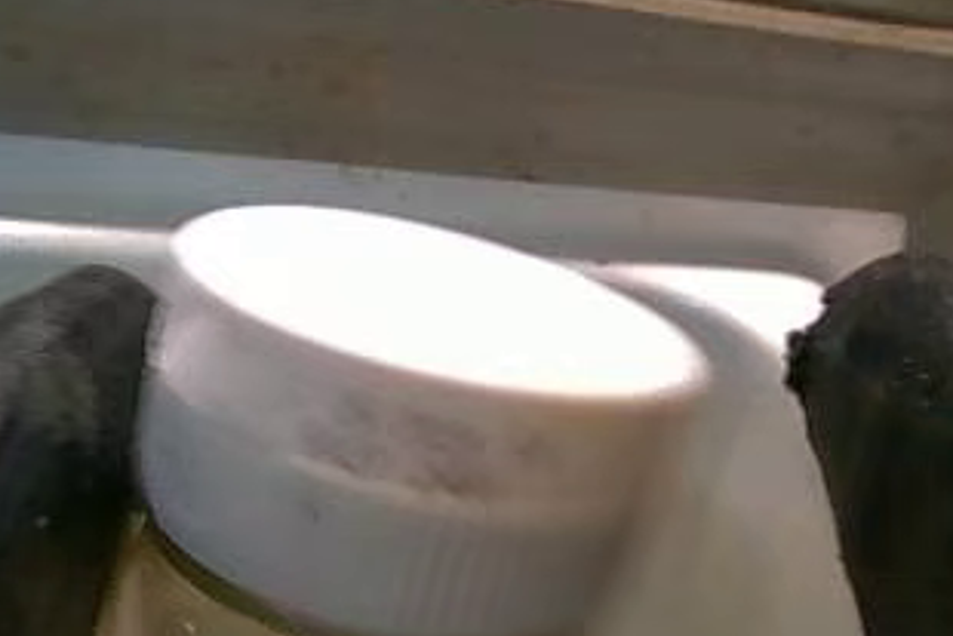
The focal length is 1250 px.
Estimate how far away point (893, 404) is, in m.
0.080
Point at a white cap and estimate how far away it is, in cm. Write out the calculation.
Location: (419, 382)
Opposite edges: (149, 368), (634, 496)
Apparent span = √((634 - 149)² + (496 - 368)²) = 502 px
Physical span ≈ 3.4 cm
Depth = focal length × physical span / apparent span = 1250 × 3.4 / 502 = 8.5 cm
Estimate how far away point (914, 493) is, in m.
0.076
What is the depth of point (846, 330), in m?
0.087
